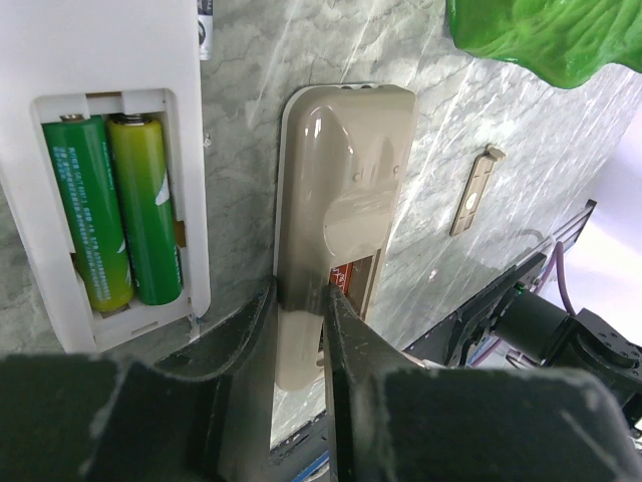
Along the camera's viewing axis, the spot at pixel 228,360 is 3.0 inches out.
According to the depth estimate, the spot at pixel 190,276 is 3.9 inches from the camera.
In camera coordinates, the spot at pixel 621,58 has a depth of 5.7 inches.
